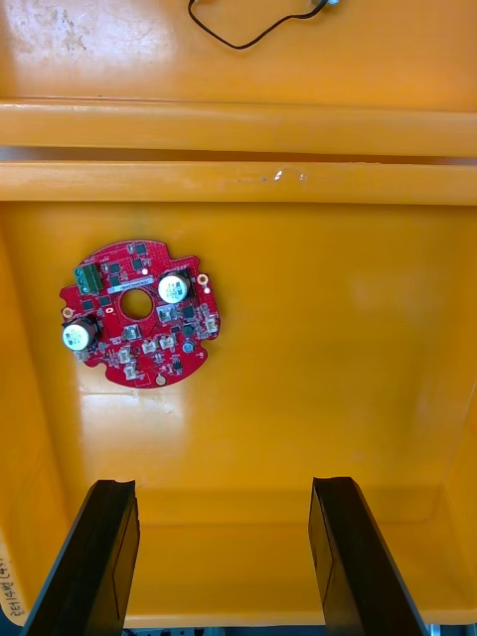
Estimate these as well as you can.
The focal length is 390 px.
Grasp planning: width of the round red circuit board? Answer: 9.2 centimeters
Camera-to-round red circuit board range? Answer: 23.4 centimeters
